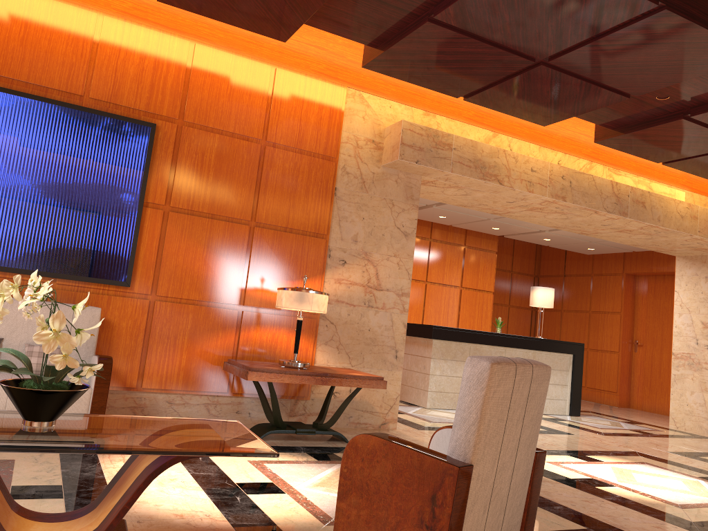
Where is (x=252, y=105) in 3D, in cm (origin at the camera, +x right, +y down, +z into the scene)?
(-98, -130, 590)

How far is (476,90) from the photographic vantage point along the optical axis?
5.73 meters

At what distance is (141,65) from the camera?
17.9 feet

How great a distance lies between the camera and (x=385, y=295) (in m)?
6.47

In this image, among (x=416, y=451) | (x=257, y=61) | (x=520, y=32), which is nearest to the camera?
(x=416, y=451)

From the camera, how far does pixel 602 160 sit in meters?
8.08

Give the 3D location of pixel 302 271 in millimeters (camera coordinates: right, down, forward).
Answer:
(-505, 298, 6010)

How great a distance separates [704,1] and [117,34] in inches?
182

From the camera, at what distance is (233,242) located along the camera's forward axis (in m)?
5.71

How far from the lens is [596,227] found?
27.9ft

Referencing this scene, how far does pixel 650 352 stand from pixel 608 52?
9.15m

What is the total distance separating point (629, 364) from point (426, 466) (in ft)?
37.8

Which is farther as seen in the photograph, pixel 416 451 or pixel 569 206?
pixel 569 206

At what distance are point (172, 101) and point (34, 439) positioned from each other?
12.9 ft

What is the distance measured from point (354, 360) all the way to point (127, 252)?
96.8 inches

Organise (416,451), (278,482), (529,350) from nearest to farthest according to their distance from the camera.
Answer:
(416,451) < (278,482) < (529,350)

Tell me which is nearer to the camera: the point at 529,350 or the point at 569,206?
the point at 569,206

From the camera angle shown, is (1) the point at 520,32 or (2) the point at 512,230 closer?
(1) the point at 520,32

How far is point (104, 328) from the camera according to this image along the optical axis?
5.16m

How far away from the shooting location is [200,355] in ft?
18.1

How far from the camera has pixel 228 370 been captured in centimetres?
528

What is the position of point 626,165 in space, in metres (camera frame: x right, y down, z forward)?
(3.69, -1.02, 8.28)

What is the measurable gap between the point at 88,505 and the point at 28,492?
705mm
